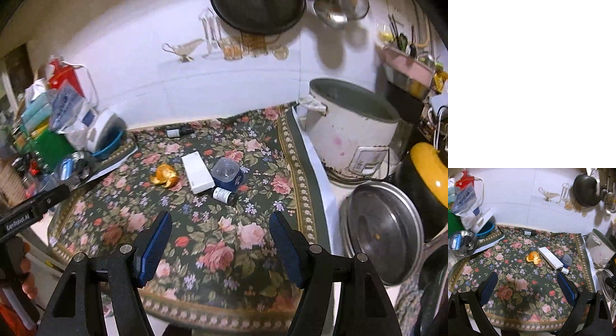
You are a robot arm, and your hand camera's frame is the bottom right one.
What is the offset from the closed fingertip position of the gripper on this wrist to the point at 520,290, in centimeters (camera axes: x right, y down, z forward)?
(-3.5, 11.2, 14.2)

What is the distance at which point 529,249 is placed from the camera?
0.439 m

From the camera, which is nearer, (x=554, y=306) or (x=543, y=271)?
(x=554, y=306)

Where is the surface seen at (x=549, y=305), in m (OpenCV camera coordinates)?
(0.068, 0.201, 0.246)

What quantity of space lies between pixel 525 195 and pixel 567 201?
0.264 metres

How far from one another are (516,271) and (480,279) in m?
0.164

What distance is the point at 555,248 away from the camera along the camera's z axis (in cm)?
48.9

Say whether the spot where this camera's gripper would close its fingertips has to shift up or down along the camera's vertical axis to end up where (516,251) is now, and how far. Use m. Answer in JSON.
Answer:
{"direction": "up", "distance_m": 0.037}

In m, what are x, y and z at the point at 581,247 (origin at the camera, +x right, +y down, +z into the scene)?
(0.336, -0.029, 0.460)

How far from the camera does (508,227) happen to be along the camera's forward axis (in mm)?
520

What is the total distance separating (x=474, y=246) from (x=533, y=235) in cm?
38.1

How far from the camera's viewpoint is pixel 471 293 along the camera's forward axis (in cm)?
5.7

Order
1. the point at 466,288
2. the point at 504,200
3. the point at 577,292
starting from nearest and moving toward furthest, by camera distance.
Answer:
the point at 577,292 → the point at 466,288 → the point at 504,200

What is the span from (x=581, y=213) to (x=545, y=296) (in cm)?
54.8

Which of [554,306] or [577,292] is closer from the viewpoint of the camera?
[577,292]

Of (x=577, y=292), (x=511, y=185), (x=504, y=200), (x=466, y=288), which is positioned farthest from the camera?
(x=504, y=200)

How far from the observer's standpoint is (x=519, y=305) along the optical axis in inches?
9.03

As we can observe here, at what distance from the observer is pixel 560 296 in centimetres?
27.6

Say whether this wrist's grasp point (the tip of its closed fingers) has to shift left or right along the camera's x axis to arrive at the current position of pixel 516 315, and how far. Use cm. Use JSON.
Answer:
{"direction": "left", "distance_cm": 4.0}

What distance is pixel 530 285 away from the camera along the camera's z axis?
29.5 cm

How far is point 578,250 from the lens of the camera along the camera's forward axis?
0.465 metres

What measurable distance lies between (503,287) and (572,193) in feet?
2.013

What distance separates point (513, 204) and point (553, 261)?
1.344ft

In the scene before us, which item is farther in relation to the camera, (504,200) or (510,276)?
(504,200)

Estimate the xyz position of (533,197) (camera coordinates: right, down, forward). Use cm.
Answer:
(1.7, -32.2, 38.9)

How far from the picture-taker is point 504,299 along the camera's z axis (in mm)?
234

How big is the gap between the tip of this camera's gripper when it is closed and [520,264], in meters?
0.232
